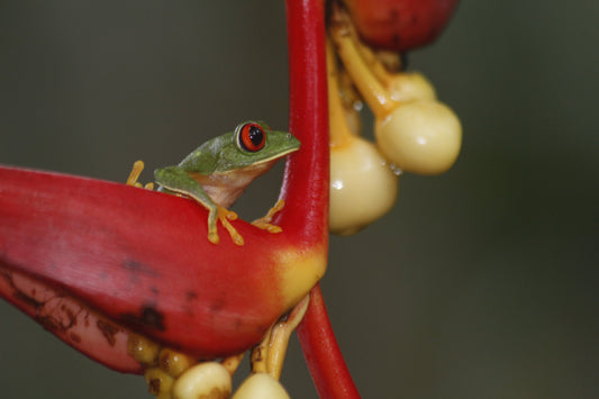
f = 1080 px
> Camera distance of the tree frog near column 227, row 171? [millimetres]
Looks like 196 mm.
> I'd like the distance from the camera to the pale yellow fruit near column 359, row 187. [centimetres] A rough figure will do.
Depth: 22 cm.
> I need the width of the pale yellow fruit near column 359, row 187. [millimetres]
Best guess: 14 mm.
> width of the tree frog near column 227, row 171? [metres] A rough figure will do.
I'd put it at 0.02 m.
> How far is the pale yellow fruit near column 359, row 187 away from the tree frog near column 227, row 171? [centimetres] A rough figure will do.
They're about 3 cm apart.
